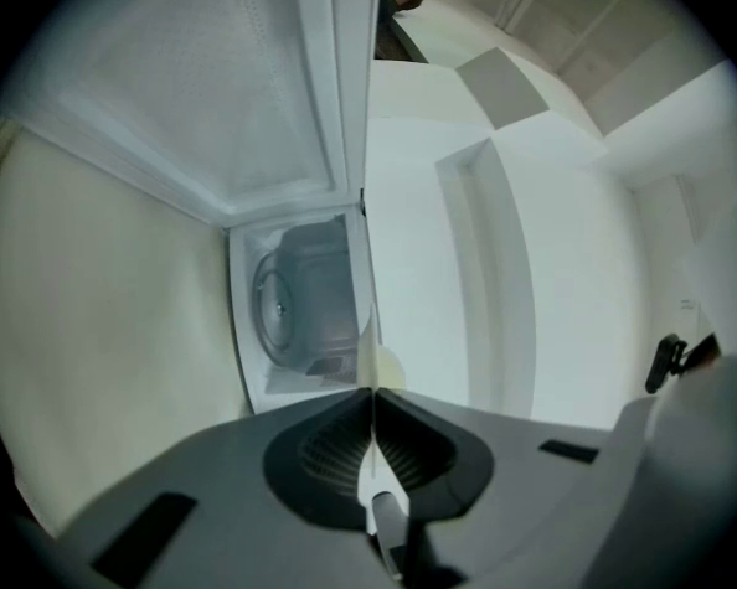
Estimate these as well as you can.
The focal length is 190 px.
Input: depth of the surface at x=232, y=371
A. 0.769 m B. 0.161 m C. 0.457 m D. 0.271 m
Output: D
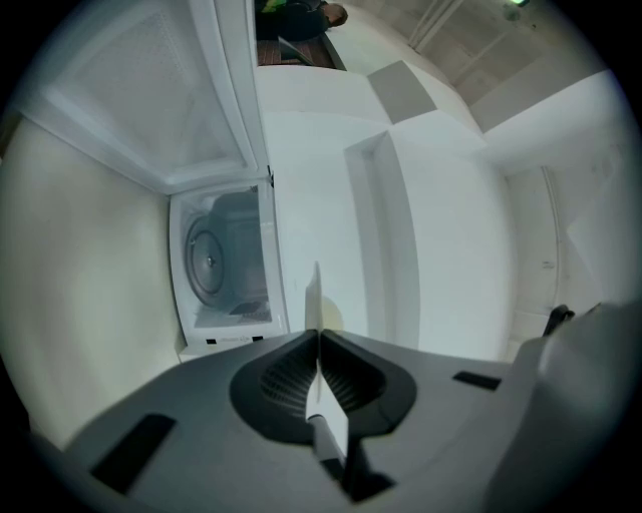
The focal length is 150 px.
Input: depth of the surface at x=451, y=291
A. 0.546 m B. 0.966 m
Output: A
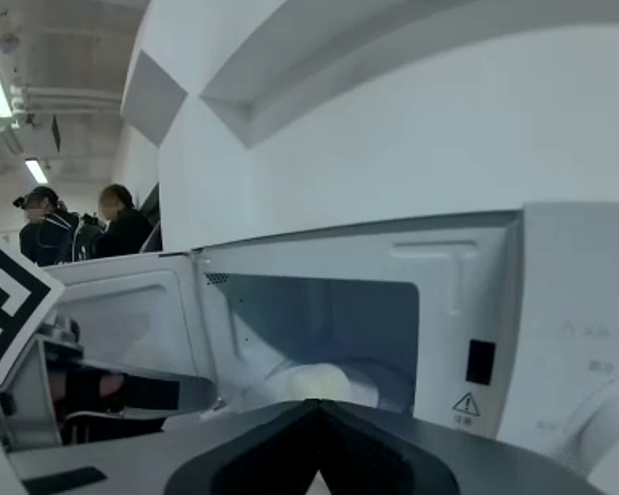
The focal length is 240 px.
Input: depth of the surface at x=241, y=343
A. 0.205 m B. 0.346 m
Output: B
